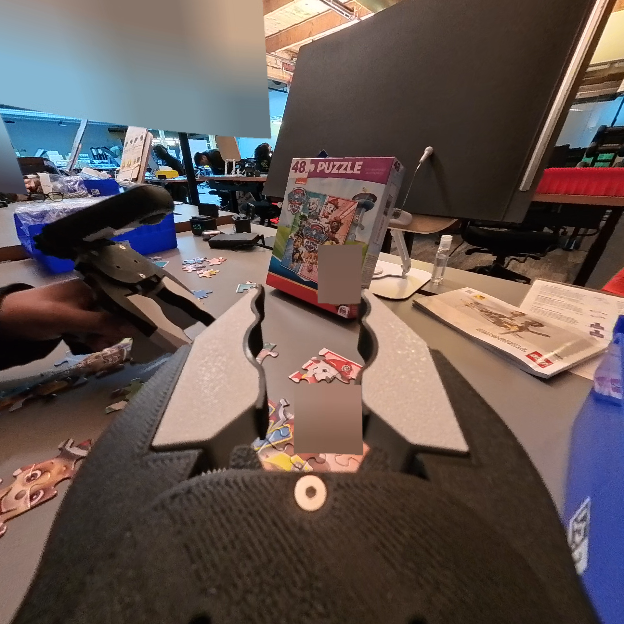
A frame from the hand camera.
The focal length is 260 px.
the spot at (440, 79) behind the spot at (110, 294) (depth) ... 10.7 cm
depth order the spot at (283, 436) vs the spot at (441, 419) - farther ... the spot at (283, 436)
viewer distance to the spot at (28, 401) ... 25.8 cm
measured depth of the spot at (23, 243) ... 58.4 cm
